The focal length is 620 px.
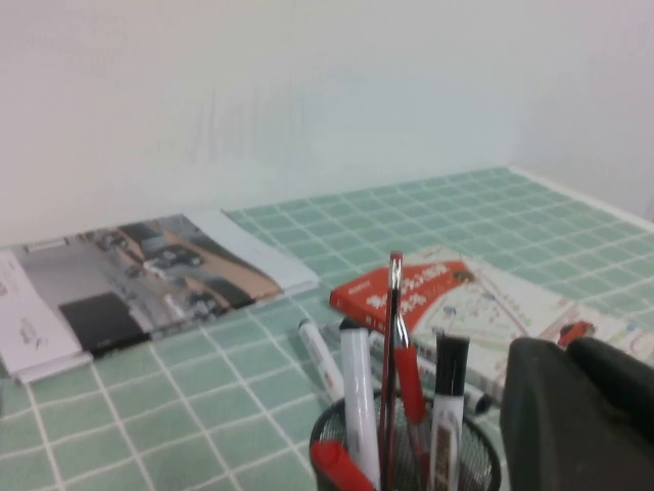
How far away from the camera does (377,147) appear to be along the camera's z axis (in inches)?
32.81

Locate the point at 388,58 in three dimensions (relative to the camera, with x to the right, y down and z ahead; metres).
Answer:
(0.085, -0.244, 0.777)

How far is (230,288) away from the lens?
1.912ft

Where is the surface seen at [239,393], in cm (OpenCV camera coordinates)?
(-6.0, 10.5, 46.4)

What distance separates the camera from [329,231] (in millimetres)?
720

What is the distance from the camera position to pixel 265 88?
716mm

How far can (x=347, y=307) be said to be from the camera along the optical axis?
1.838ft

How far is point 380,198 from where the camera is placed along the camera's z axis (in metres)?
0.823

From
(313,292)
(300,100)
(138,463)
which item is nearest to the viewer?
(138,463)

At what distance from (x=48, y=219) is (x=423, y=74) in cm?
49.2

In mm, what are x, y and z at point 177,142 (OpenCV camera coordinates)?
(-160, -124, 695)

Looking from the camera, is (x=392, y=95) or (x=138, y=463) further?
(x=392, y=95)

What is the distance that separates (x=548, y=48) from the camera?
0.899 meters

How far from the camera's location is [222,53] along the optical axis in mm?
673

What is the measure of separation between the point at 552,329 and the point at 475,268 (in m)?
0.115

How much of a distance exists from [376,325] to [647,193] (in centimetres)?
88.7

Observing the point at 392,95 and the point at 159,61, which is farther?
the point at 392,95

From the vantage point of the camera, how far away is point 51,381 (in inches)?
18.14

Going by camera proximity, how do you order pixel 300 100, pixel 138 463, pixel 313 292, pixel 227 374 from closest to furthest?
pixel 138 463, pixel 227 374, pixel 313 292, pixel 300 100

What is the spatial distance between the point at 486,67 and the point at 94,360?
0.649 meters

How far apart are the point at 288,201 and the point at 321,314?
265 mm

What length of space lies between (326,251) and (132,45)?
0.288m
